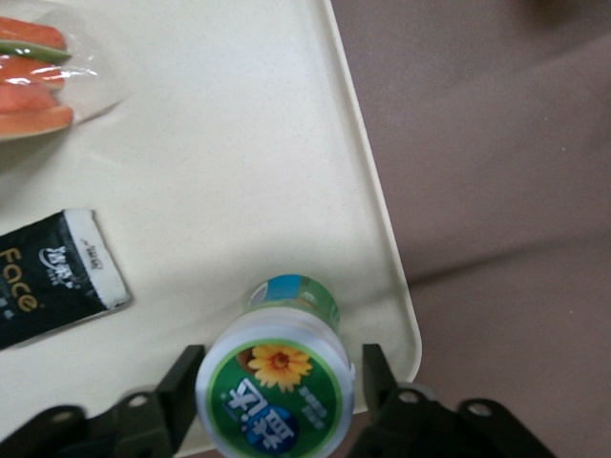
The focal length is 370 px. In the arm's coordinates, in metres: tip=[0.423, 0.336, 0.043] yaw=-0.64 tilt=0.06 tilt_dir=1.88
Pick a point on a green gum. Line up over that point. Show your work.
Green gum: at (275, 385)
Spot straight below the gripper: (286, 355)
Error right in the picture ≈ 0.001 m
Error up in the picture ≈ 0.006 m, after correcting for the viewing angle (in raw pixels, the point is below the landing spot)
Picture right, in the arm's axes = (cos(yaw), sin(yaw)) = (cos(-0.64), sin(-0.64)) = (0.802, -0.597)
Picture up, in the arm's axes = (-sin(yaw), cos(yaw)) = (0.597, 0.802)
Move = error right · picture right + error up · picture up = 0.001 · (0.802, -0.597) + 0.006 · (0.597, 0.802) = (0.004, 0.004) m
Goal = tip + move = (0.423, 0.336) + (0.004, 0.004) = (0.427, 0.340) m
Length of the move = √(0.004² + 0.004²) = 0.006 m
Lined up already (within 0.02 m)? 0.006 < 0.02, so yes
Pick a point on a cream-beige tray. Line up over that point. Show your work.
Cream-beige tray: at (239, 142)
Spot straight below the gripper: (286, 355)
Error right in the picture ≈ -0.029 m
Error up in the picture ≈ 0.097 m
Picture right, in the arm's axes = (cos(yaw), sin(yaw)) = (cos(-0.64), sin(-0.64)) = (0.802, -0.597)
Picture up, in the arm's axes = (-sin(yaw), cos(yaw)) = (0.597, 0.802)
Move = error right · picture right + error up · picture up = -0.029 · (0.802, -0.597) + 0.097 · (0.597, 0.802) = (0.035, 0.095) m
Goal = tip + move = (0.423, 0.336) + (0.035, 0.095) = (0.458, 0.431) m
Length of the move = √(0.035² + 0.095²) = 0.101 m
Lined up already (within 0.02 m)? 0.101 ≥ 0.02, so no
